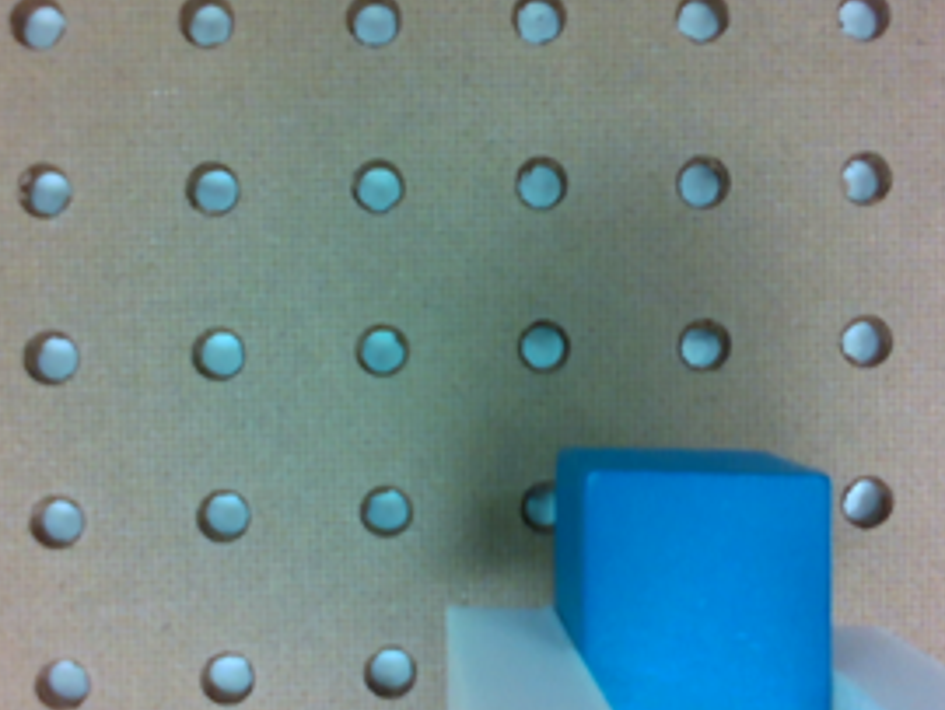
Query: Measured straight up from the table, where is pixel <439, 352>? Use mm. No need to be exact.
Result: approx. 0 mm
